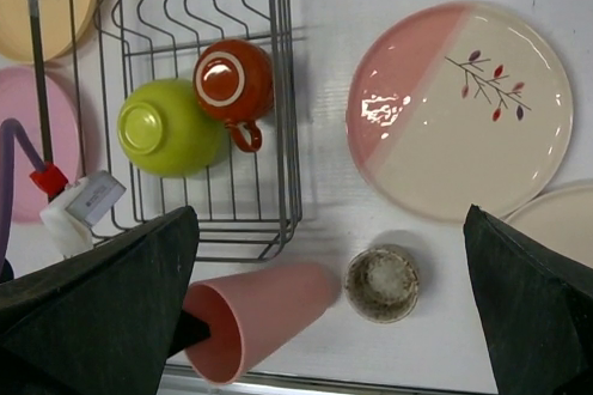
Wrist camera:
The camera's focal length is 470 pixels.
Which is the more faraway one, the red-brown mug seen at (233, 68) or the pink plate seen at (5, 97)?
The pink plate
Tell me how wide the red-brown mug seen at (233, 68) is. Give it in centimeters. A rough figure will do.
7 centimeters
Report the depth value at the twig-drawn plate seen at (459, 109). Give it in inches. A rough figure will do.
18 inches
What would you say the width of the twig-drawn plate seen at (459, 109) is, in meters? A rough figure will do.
0.21 meters
